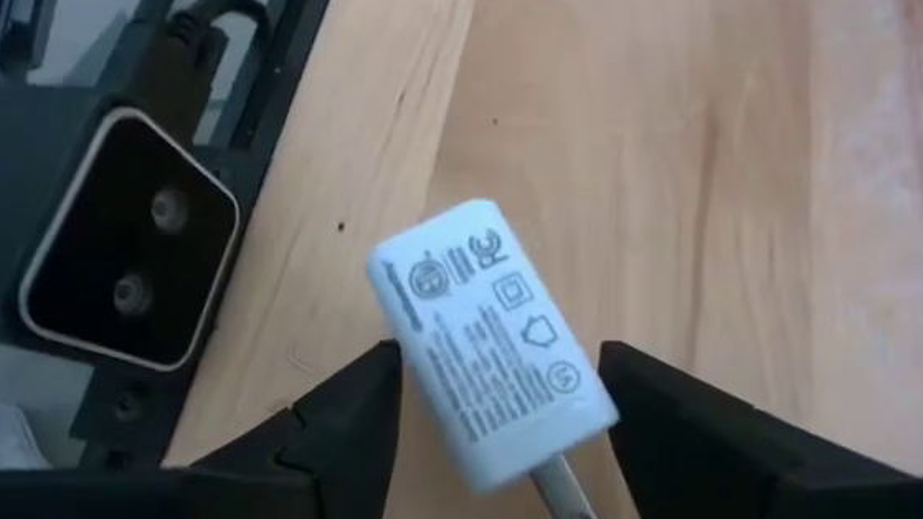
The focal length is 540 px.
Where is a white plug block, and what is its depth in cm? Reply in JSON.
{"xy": [494, 342], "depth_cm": 8.6}
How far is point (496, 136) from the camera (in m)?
0.142
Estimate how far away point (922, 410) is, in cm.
11.3
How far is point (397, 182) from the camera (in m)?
0.140
